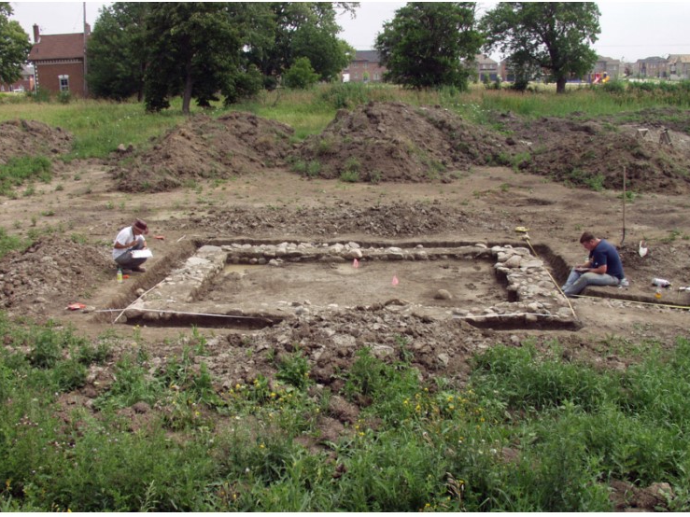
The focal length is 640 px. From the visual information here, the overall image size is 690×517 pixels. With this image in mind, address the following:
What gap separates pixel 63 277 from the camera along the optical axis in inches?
363

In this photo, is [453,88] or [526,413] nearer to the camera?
[526,413]

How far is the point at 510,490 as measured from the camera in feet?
13.0

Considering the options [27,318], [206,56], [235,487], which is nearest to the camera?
[235,487]

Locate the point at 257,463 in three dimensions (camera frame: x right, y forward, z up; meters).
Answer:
(-0.60, 4.38, -1.40)

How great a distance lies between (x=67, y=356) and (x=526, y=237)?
8849mm

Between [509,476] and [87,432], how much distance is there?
2864 millimetres

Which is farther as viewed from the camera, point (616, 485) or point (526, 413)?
point (526, 413)

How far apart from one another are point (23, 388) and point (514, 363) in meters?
4.25

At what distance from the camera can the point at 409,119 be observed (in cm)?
2175

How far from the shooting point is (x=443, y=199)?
631 inches

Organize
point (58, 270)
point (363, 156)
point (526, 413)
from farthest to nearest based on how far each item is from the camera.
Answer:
point (363, 156) > point (58, 270) > point (526, 413)

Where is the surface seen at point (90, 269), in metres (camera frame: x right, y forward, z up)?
(-3.93, 9.84, -0.17)

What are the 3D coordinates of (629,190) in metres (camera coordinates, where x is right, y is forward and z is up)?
(7.24, 16.36, 1.72)

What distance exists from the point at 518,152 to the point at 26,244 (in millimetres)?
15864

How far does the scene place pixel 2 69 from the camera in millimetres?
43578

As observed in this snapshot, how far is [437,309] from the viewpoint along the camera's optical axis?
28.0 ft

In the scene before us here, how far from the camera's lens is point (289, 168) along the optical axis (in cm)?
1981

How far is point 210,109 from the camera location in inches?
1151

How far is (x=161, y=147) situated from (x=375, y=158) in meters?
6.37

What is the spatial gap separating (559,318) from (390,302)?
2.16 metres

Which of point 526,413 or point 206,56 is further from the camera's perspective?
point 206,56

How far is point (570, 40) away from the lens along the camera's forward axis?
4153 centimetres
